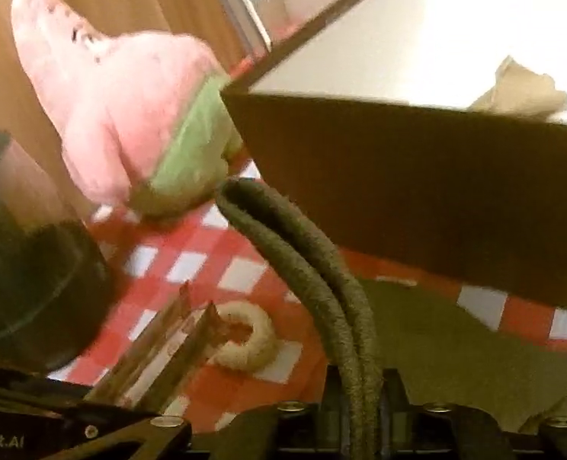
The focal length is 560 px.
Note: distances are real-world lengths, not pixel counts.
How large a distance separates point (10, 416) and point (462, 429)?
0.128 meters

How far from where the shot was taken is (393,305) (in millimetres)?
306

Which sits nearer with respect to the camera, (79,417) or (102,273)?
(79,417)

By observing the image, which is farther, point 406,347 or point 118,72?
point 118,72

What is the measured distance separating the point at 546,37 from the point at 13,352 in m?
0.483

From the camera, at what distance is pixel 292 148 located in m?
0.328

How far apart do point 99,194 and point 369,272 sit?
7.87 inches

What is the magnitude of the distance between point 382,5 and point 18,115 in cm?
33.3

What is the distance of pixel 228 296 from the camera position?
385mm

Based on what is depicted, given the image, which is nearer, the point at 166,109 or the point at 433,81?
the point at 166,109

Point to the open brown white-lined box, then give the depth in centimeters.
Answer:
(553,206), 22.4 centimeters

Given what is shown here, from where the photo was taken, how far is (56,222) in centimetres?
38.4

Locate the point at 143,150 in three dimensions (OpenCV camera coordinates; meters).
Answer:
(-0.107, -0.060, 0.423)

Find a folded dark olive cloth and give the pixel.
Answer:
(316, 282)

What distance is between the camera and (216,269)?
0.411 m

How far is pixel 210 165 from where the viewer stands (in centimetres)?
46.5

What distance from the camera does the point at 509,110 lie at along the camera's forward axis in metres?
0.381

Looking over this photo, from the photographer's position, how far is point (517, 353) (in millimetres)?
253

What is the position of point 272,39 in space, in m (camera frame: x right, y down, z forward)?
(-0.015, -0.195, 0.562)
